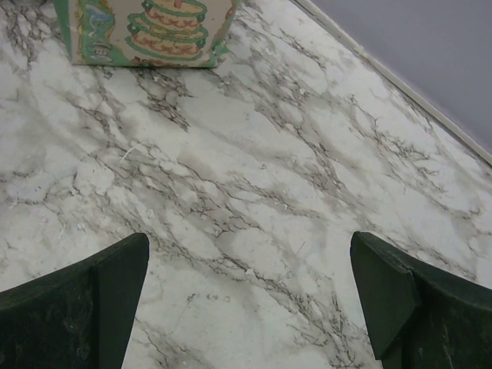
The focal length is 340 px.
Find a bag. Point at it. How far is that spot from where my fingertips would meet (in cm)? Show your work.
Where the fingertips would meet: pixel (249, 238), depth ≈ 14.9 cm
Bag: pixel (115, 24), depth ≈ 38.1 cm
Forward = object depth - fingertip depth = 38.1 - 14.9 = 23.2 cm
Right of the fingertips ≈ -16.1 cm
Down from the fingertips ≈ -21.0 cm
Straight-line distance = sqrt(forward^2 + right^2 + down^2) = sqrt(23.2^2 + (-16.1)^2 + (-21.0)^2) = 35.2 cm
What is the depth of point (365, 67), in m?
0.568
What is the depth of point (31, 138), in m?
0.372
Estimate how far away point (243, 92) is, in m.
0.476
